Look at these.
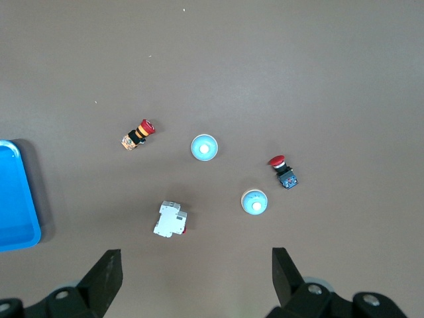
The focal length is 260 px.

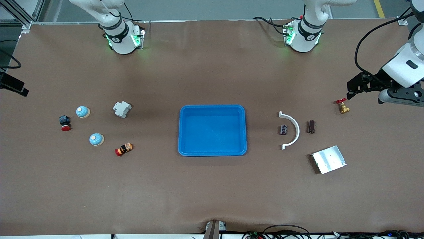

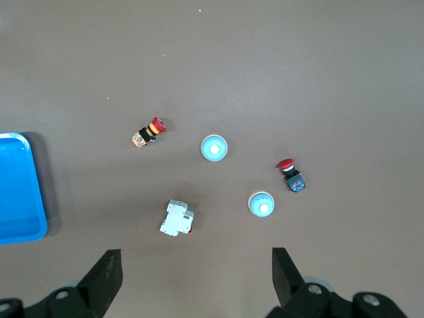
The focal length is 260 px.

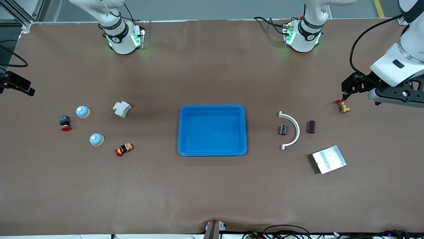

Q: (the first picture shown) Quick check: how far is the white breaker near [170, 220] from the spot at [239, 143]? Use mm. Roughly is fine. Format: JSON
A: {"estimate_mm": 247}
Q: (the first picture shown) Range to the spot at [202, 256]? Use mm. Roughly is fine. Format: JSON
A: {"estimate_mm": 662}
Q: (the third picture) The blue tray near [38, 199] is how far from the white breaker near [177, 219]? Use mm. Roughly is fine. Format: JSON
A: {"estimate_mm": 331}
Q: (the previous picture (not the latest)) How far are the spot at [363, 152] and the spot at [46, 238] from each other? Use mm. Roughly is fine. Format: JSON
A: {"estimate_mm": 826}
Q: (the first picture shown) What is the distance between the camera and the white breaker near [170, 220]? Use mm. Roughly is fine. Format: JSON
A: {"estimate_mm": 609}
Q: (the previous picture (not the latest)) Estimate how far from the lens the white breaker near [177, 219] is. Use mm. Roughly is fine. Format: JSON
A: {"estimate_mm": 610}
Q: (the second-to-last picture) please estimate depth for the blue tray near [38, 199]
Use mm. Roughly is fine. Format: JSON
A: {"estimate_mm": 599}
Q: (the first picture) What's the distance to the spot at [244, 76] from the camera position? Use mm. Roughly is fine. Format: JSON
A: {"estimate_mm": 597}
